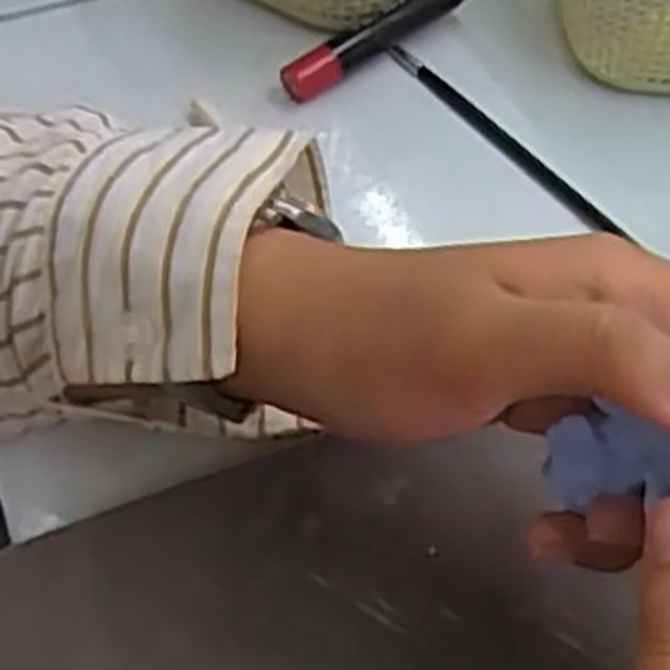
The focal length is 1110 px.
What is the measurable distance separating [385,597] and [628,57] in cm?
22.4

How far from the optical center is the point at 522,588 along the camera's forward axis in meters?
0.302

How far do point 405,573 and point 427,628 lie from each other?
1.5cm

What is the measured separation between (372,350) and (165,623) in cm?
10.9

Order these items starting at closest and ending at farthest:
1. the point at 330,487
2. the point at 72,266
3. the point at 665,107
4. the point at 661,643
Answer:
the point at 661,643, the point at 72,266, the point at 330,487, the point at 665,107

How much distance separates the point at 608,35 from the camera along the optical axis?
40.5cm

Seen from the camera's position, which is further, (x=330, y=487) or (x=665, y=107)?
(x=665, y=107)

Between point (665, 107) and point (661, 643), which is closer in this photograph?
point (661, 643)

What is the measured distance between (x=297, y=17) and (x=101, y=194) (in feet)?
0.633

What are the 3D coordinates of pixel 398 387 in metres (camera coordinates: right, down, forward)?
(0.013, 0.010, 0.230)

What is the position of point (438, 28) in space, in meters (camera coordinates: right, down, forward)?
(0.042, -0.125, 0.440)

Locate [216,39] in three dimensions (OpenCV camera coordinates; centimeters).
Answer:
(-4.9, -12.3, 45.6)

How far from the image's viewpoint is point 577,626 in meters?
0.296

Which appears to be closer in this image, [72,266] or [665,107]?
[72,266]

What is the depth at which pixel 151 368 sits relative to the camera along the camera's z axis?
0.265 m

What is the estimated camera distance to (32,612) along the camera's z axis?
0.296 metres

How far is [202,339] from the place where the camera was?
25.7 centimetres

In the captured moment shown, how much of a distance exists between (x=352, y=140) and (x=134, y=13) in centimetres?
10.9

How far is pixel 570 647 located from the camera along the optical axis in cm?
29.4

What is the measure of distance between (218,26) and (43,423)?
20.6cm

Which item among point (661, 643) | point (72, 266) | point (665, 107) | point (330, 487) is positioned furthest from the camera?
point (665, 107)

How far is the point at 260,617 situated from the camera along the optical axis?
29.9 cm

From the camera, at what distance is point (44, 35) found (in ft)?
1.497
